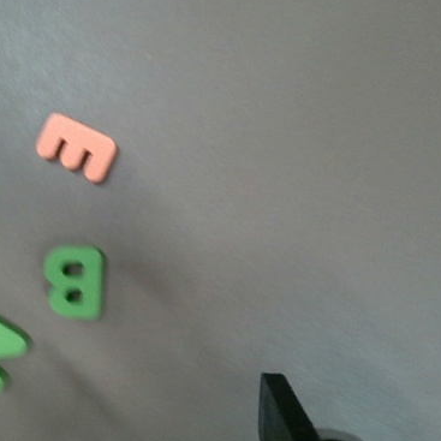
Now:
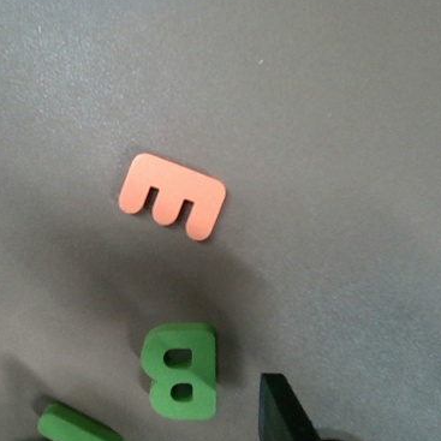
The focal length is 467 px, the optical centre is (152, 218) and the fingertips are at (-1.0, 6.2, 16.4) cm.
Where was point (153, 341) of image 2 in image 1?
[54, 257]
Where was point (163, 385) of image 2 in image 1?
[59, 290]
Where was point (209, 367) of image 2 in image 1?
[96, 278]
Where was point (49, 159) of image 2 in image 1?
out of view
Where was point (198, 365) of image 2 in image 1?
[88, 276]
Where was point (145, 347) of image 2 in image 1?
[48, 261]
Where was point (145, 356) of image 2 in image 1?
[48, 267]
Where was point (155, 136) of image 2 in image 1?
[68, 103]
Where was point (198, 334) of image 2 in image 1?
[88, 251]
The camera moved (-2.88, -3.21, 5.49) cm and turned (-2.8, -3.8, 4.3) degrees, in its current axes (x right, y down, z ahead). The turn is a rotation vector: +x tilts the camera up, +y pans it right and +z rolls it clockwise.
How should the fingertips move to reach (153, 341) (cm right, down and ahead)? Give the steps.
Match in image 1: (54, 257)
Lens distortion: small
Without the rotation = (54, 257) rotated by (2.8, 3.8, -4.3) degrees = (88, 240)
Shift in y = 240 − 341 = -101 px
Pixels from centre = 240 − 218 = 22 px
Depth = (focal length × move down − pixels from centre × move ahead) / shift = (467 × (-3.21) − 22 × 5.49) / (-101) = (-1499.07 − 120.78) / (-101) = -1619.85 / (-101) = 16.0 cm
Right of the camera = (x − centre x) × depth / focal length = (153 − 152) × 16.0 / 467 = 0.0 cm
Down from the camera = (y − centre y) × depth / focal length = (341 − 218) × 16.0 / 467 = 4.2 cm
From the fingertips = (right, down, depth) − fingertips = (0.0, 4.2, 16.0) − (-1.0, 6.2, 16.4) = (1.0, -2.0, -0.4) cm
Would the fingertips close on that exact spot? no
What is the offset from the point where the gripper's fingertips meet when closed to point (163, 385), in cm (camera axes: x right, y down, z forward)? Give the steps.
Match in image 1: (59, 290)
Lens distortion: small
Without the rotation = (59, 290) rotated by (2.8, 3.8, -4.3) degrees = (96, 272)
Shift in y = 272 − 385 = -113 px
Pixels from centre = 272 − 218 = 54 px
Depth = (focal length × move down − pixels from centre × move ahead) / shift = (467 × (-3.21) − 54 × 5.49) / (-113) = (-1499.07 − 296.46) / (-113) = -1795.53 / (-113) = 15.9 cm
Right of the camera = (x − centre x) × depth / focal length = (163 − 152) × 15.9 / 467 = 0.4 cm
Down from the camera = (y − centre y) × depth / focal length = (385 − 218) × 15.9 / 467 = 5.7 cm
From the fingertips = (right, down, depth) − fingertips = (0.4, 5.7, 15.9) − (-1.0, 6.2, 16.4) = (1.4, -0.5, -0.5) cm
Would the fingertips close on that exact spot? yes
